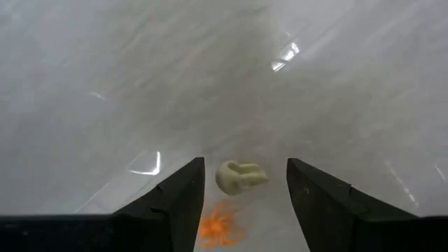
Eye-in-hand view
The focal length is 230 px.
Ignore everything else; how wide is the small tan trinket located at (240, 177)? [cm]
1.7 centimetres
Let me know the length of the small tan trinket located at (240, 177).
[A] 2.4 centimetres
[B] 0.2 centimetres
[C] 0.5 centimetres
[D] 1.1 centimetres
[A] 2.4 centimetres
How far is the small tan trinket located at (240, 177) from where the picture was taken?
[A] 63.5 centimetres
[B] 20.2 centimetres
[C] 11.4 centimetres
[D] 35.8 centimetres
[C] 11.4 centimetres
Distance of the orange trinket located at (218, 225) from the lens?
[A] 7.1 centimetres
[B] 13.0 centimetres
[B] 13.0 centimetres
